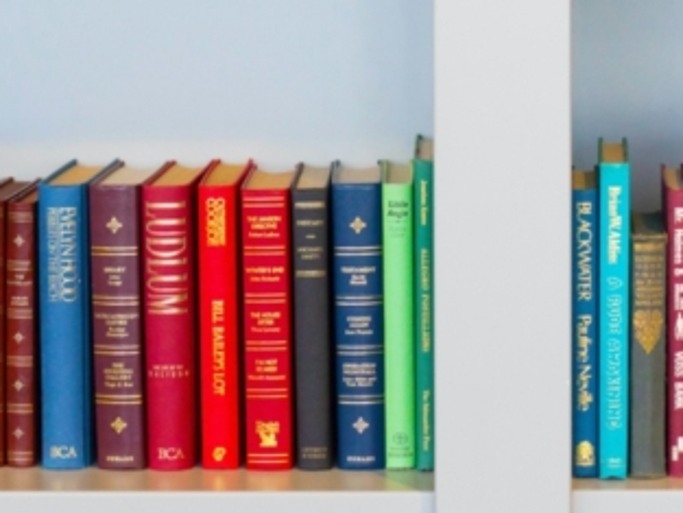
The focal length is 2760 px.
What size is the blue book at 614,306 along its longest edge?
22.0 centimetres.
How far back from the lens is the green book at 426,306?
The camera is 185.4 centimetres from the green book at 426,306.
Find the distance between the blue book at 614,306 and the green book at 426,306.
Straight line: 12.8 centimetres.
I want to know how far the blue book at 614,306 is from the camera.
Depth: 182.9 centimetres.
